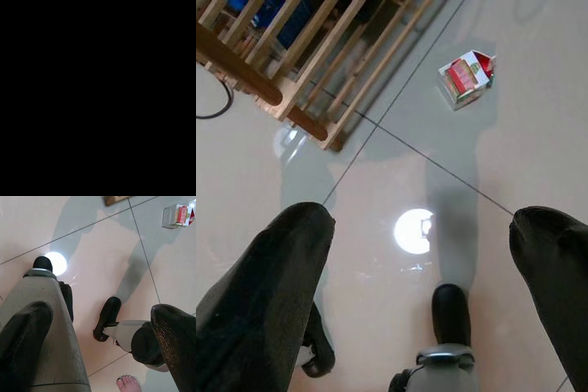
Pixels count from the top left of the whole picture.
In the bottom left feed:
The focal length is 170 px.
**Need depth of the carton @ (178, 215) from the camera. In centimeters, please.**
About 63.1 centimeters.

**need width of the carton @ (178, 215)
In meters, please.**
About 0.081 meters.

